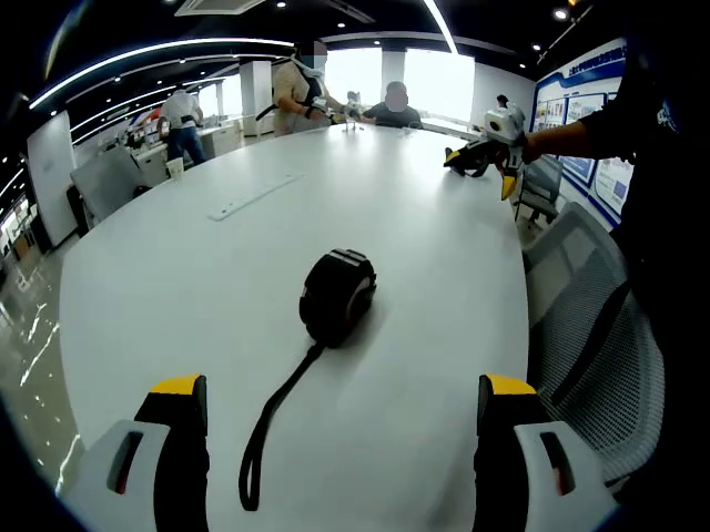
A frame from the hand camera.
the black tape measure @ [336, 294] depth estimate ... 195 millimeters
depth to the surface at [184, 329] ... 244 millimeters
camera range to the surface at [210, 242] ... 386 millimeters
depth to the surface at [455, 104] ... 3690 millimeters
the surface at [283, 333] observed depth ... 254 millimeters
